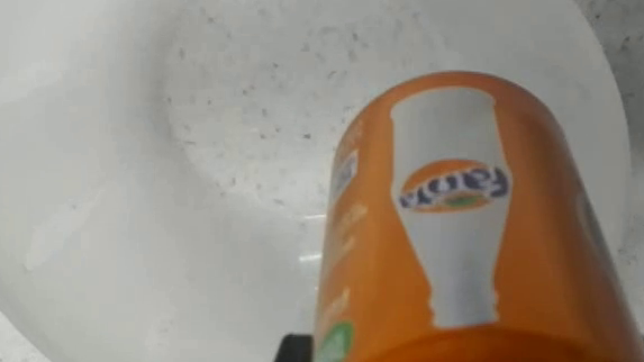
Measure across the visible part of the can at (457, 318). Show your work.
Physical size ≈ 5.3 cm
Endpoints: (314, 333), (625, 302)
Apparent size = √((625 - 314)² + (333 - 302)²) = 313 px
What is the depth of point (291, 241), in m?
0.344
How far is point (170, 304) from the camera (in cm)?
32.5
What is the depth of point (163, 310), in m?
0.322
